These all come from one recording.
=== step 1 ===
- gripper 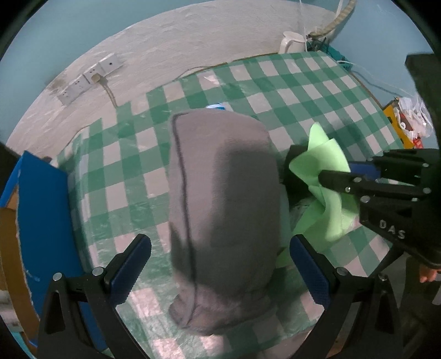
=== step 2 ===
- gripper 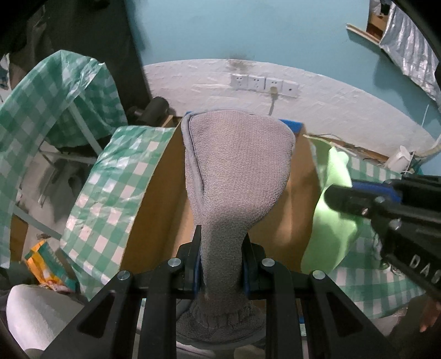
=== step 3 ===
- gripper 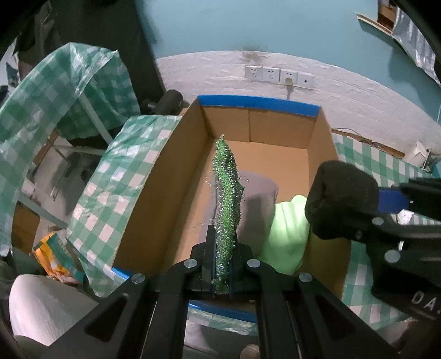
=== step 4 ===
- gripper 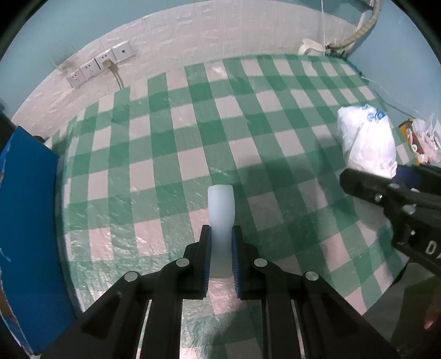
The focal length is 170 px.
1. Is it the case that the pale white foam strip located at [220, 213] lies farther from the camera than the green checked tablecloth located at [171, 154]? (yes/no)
No
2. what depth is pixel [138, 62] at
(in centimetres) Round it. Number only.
53
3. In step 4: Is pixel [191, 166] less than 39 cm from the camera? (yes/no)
Yes
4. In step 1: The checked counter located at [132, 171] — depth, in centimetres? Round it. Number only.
21
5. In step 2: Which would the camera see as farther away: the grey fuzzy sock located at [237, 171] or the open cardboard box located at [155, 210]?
open cardboard box
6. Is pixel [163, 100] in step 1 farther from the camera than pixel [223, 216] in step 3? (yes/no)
Yes
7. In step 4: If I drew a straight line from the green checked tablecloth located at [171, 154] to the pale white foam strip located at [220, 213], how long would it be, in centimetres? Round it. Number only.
10
